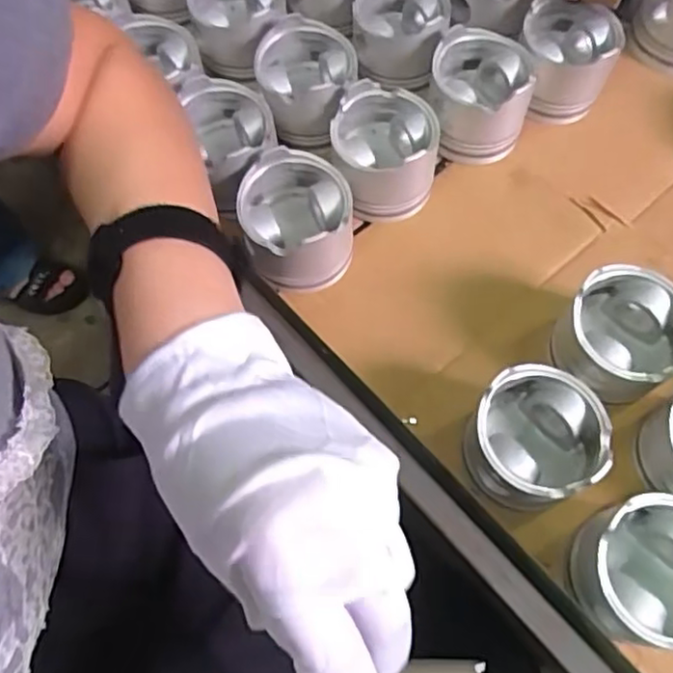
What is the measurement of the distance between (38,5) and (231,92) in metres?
0.30

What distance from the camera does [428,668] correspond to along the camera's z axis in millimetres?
302

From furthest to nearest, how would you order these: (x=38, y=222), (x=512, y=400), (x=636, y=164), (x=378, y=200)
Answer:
(x=38, y=222) → (x=636, y=164) → (x=378, y=200) → (x=512, y=400)

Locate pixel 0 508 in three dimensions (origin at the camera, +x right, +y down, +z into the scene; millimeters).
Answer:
(-137, 70, 270)

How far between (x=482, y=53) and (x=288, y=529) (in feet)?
1.77

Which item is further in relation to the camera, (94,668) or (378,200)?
(378,200)

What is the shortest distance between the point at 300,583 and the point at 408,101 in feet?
1.54

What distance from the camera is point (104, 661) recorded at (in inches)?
17.40

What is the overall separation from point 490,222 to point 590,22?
0.733ft

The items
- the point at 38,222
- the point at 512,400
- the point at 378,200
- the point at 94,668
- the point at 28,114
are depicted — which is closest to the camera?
the point at 28,114

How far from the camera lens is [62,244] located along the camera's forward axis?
1189 millimetres

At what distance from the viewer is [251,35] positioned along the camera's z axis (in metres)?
0.60

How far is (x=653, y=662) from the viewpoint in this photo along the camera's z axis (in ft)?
1.48

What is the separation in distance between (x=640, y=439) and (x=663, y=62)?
0.42m

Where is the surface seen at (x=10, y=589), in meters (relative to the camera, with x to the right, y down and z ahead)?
(-0.142, 0.110, 0.289)

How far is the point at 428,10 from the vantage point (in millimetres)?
626

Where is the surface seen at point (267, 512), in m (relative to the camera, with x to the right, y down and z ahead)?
(-0.021, 0.055, 0.204)

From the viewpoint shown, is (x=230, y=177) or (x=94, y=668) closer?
(x=94, y=668)

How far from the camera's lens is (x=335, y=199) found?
0.53 meters

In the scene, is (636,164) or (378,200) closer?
(378,200)

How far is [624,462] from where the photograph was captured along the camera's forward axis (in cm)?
50.2

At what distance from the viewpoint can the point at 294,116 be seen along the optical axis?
58.4 cm

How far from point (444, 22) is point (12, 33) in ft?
1.38
